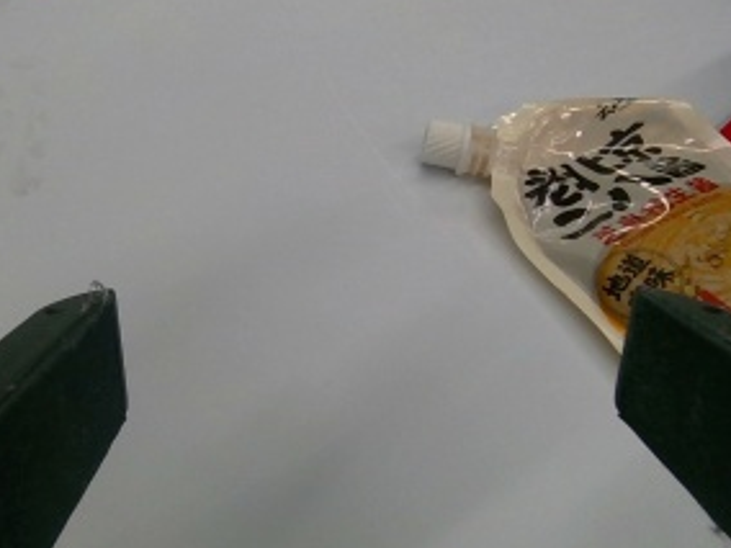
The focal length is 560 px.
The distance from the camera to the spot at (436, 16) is 12.1 inches.
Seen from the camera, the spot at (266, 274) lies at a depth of 7.6 inches.
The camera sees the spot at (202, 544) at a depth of 5.4 inches.
